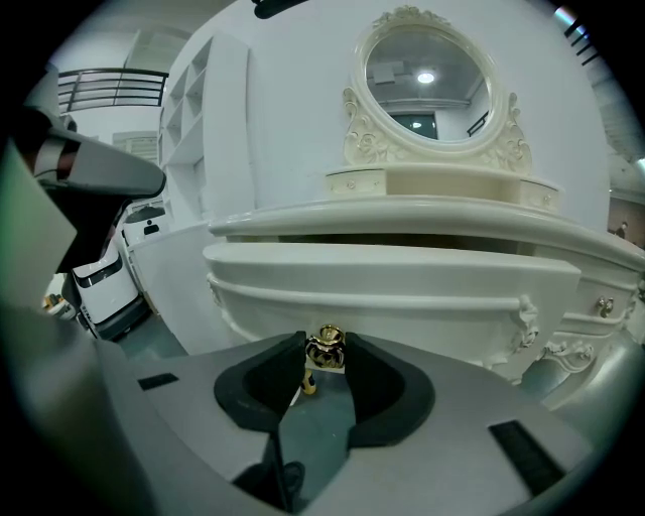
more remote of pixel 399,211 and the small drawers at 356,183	the small drawers at 356,183
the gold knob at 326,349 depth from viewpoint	0.10 m
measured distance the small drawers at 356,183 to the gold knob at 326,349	0.39 m
